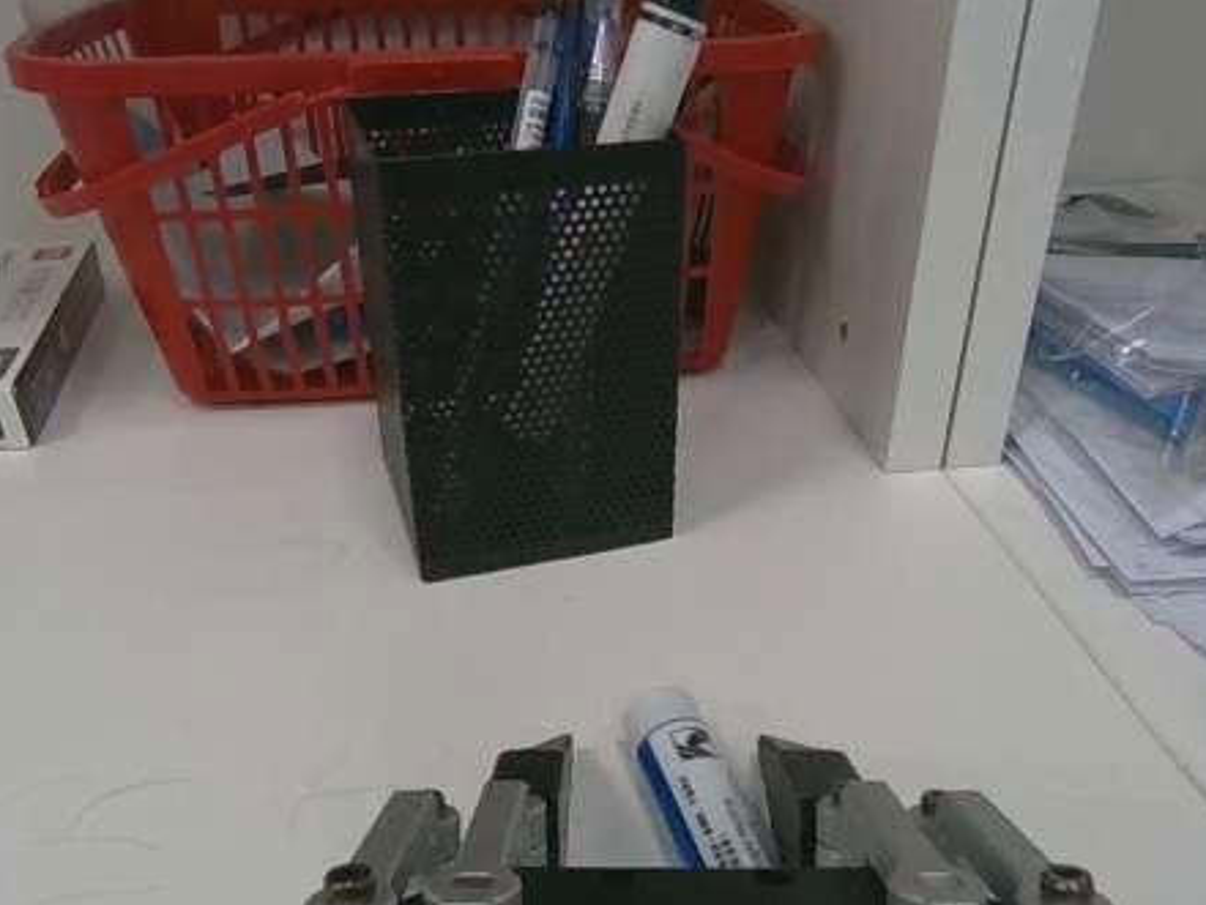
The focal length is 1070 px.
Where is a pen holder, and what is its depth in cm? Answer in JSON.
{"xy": [523, 274], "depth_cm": 24.7}
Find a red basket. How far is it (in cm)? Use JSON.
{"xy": [195, 99], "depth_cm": 29.8}
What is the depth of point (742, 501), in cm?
31.8
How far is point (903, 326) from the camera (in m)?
0.307
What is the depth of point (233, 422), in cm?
36.0
